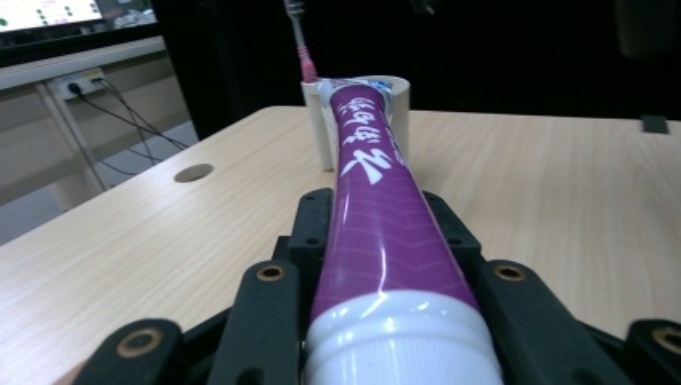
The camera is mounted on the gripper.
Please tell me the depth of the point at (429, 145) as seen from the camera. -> Relative to the camera, the point at (429, 145) sits at a depth of 16.1 inches.
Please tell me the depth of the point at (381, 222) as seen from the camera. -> Relative to the camera, the point at (381, 222) sits at a depth of 3.1 inches.
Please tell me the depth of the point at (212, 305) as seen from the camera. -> Relative to the camera, the point at (212, 305) sits at a depth of 9.4 inches.
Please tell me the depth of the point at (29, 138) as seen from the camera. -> Relative to the camera, the point at (29, 138) sits at a depth of 48.7 inches.
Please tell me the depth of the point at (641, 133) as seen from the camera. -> Relative to the camera, the point at (641, 133) sits at a depth of 14.2 inches.
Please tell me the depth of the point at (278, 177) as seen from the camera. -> Relative to the camera, the point at (278, 177) sits at a depth of 15.5 inches.
